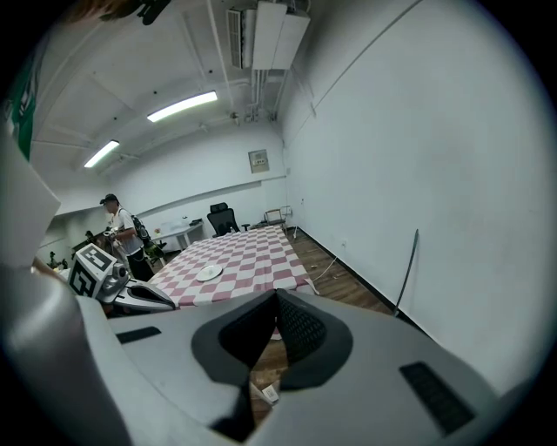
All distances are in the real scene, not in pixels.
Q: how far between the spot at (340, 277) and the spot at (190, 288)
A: Approx. 1.507 m
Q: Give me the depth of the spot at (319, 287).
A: Approx. 1.367 m
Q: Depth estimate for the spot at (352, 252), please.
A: Approx. 1.355 m
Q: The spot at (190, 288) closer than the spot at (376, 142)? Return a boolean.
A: True
